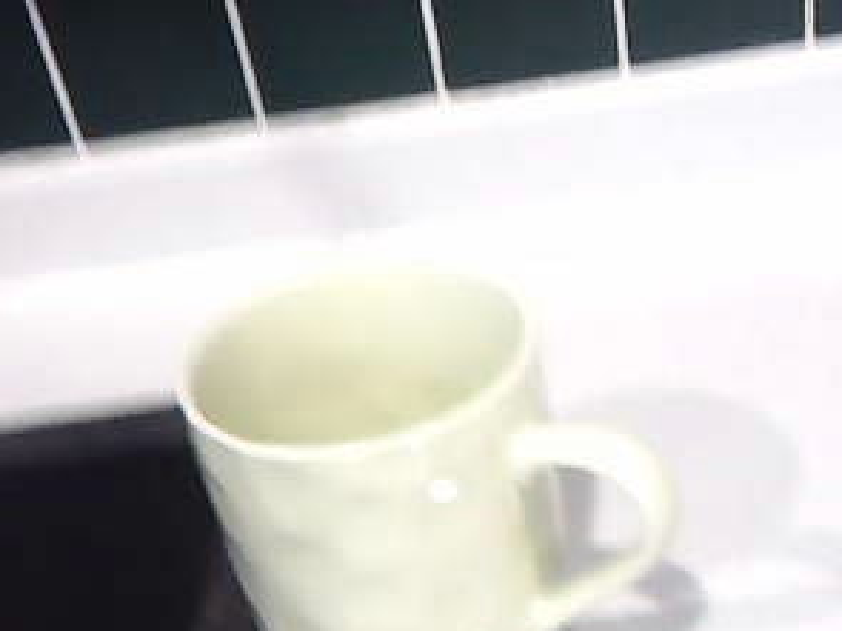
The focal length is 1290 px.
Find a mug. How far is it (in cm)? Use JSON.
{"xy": [381, 449], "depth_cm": 28.2}
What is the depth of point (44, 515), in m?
0.461
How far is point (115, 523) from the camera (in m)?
0.463
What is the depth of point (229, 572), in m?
0.385
